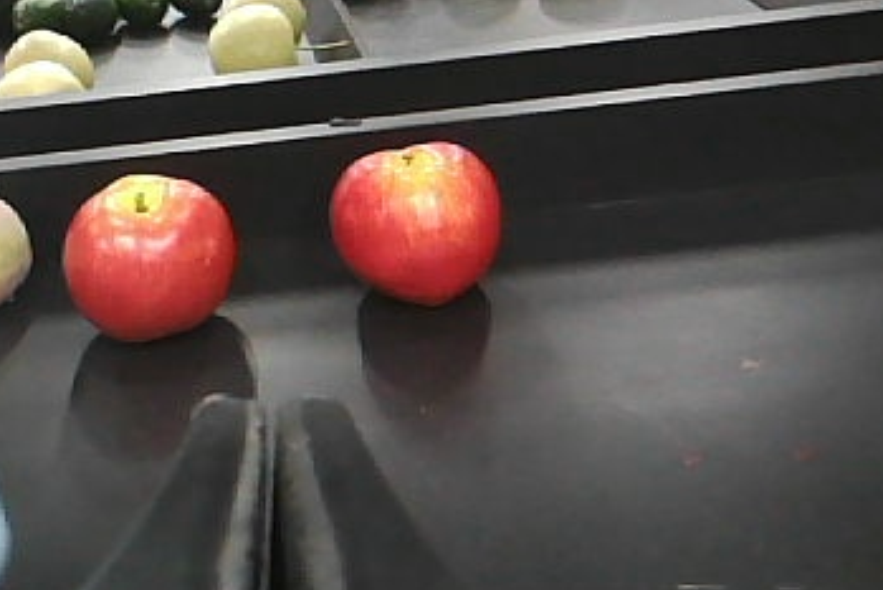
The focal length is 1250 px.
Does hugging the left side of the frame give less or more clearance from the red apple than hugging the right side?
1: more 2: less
2
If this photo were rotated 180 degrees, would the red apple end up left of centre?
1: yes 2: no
2
